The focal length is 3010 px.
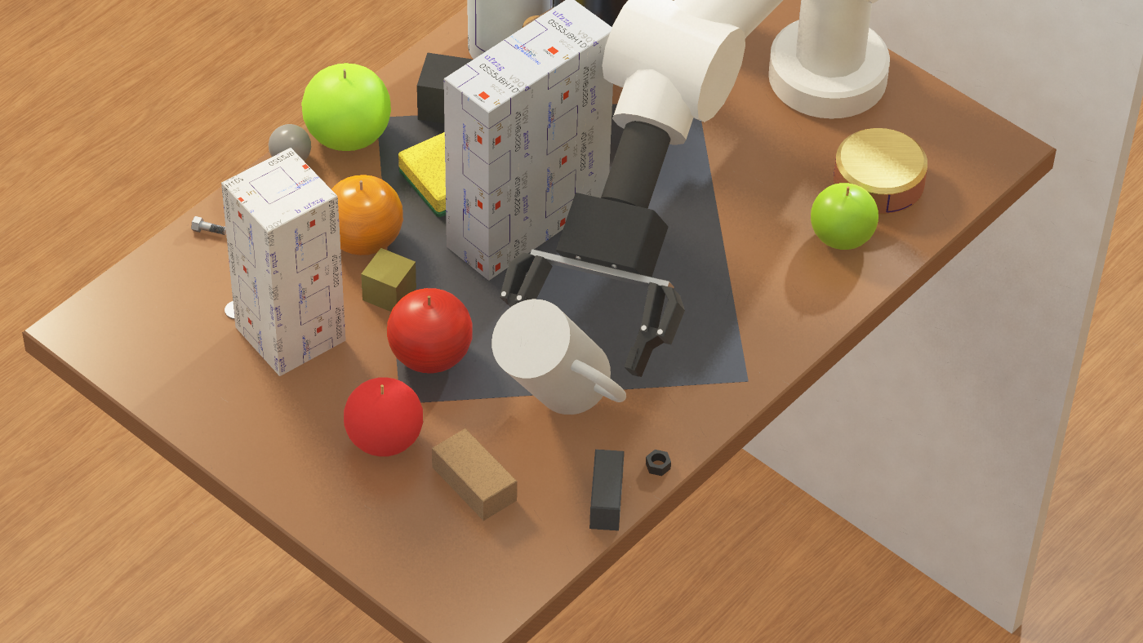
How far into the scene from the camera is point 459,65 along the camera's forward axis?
2.838m

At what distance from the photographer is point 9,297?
3.899 m

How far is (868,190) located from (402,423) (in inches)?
20.13

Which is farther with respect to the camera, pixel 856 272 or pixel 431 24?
pixel 431 24

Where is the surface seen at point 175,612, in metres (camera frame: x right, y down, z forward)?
(-0.471, 0.346, 3.578)

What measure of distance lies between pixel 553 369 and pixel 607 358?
11.4 cm

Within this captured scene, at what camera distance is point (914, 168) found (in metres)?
2.776

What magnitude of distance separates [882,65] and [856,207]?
208 millimetres

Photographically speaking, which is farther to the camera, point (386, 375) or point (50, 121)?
point (50, 121)

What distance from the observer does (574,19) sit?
2.635 m

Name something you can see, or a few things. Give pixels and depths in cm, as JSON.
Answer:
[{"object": "box", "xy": [526, 136], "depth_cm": 262.4}]

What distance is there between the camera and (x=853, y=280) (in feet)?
8.959

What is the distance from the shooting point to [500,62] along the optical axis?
2598 millimetres

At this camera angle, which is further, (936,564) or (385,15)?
(385,15)

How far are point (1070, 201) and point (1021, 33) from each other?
19.7 centimetres

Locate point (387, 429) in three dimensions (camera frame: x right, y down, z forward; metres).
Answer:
(-0.155, 0.091, 2.543)

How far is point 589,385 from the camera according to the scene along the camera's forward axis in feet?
8.421

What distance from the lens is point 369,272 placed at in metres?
2.677
